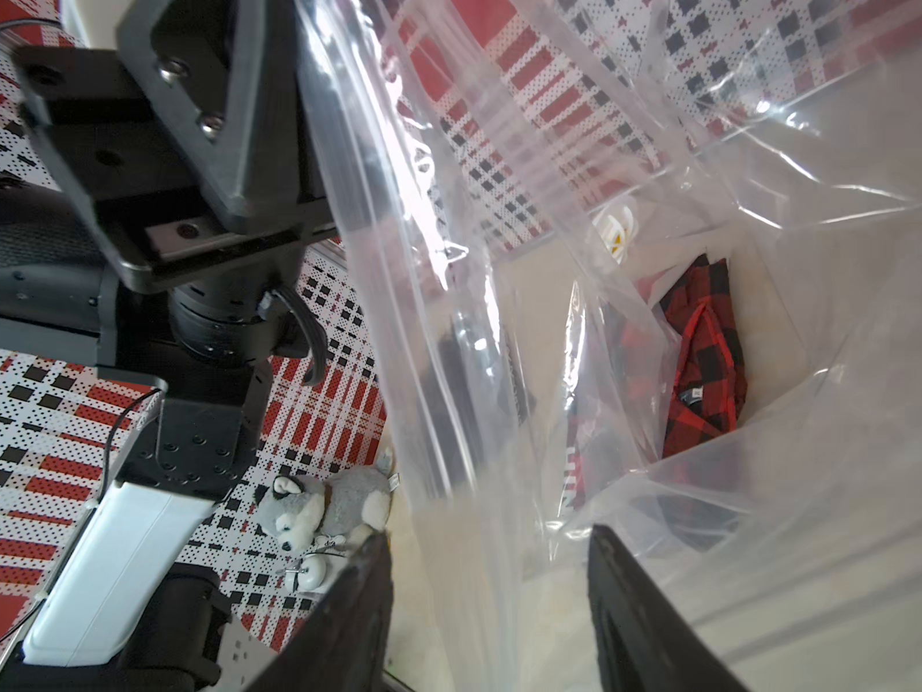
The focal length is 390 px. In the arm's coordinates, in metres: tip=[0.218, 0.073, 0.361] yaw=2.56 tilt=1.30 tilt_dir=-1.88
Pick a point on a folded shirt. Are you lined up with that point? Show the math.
Folded shirt: at (703, 370)
Going straight down, the gripper lands at: (820, 661)
Error right in the image ~ 0.008 m, ignoring height (the point only appears left of the landing spot because of the viewpoint)
Error up in the image ~ 0.236 m
Image right, in the arm's axes = (cos(yaw), sin(yaw)) = (cos(2.56), sin(2.56)) = (-0.836, 0.549)
Image up, in the arm's axes = (-sin(yaw), cos(yaw)) = (-0.549, -0.836)
Move = error right * image right + error up * image up = 0.008 * (-0.836, 0.549) + 0.236 * (-0.549, -0.836) = (-0.136, -0.193) m
Goal = tip + move = (0.218, 0.073) + (-0.136, -0.193) = (0.082, -0.120) m
Distance to move = sqrt((-0.136)**2 + (-0.193)**2) = 0.236 m
Lined up (within 0.02 m)? 0.236 >= 0.02, so no
